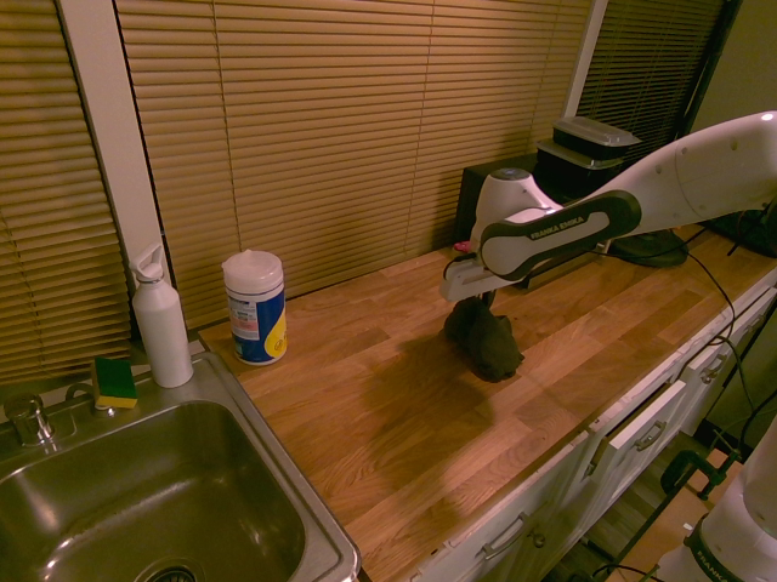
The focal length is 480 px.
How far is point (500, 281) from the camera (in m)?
0.97
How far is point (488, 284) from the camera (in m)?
0.95
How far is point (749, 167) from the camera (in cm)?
53.0
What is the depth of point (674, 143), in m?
0.60
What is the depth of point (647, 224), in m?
0.62
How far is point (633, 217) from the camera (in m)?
0.61
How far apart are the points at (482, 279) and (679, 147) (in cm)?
41.6
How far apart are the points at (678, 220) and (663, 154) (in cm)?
8.4
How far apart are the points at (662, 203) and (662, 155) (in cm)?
5.9
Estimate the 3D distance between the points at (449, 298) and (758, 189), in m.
0.50
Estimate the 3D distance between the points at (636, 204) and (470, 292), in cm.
38.5
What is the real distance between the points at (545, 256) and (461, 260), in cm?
21.4
